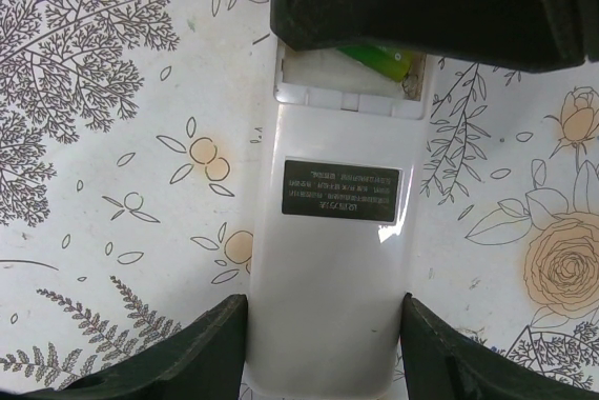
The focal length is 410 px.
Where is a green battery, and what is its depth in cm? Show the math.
Pixel: (391, 62)
Edges: (350, 57), (410, 67)
Span in the image = √((410 − 350)² + (67 − 57)²) = 61 px
Physical span ≈ 1.8 cm
Depth = focal length × physical span ÷ span in the image = 410 × 1.8 ÷ 61 = 12.1 cm
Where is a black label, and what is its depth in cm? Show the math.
Pixel: (326, 190)
Edges: (283, 186), (396, 195)
Span in the image = √((396 − 283)² + (195 − 186)²) = 113 px
Physical span ≈ 3.6 cm
Depth = focal length × physical span ÷ span in the image = 410 × 3.6 ÷ 113 = 13.1 cm
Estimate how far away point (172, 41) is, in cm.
13.8
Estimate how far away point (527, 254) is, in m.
0.159
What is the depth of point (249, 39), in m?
0.139
